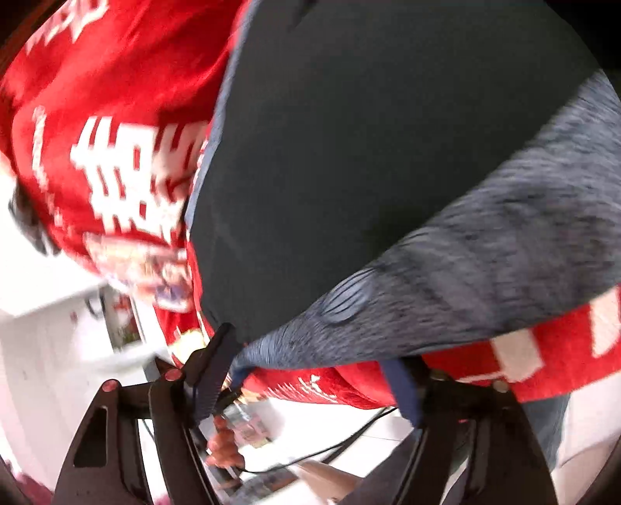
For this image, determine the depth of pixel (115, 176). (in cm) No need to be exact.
38 cm
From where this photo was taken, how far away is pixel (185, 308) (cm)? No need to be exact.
81 cm
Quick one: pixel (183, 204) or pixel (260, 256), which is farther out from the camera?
Pixel (183, 204)
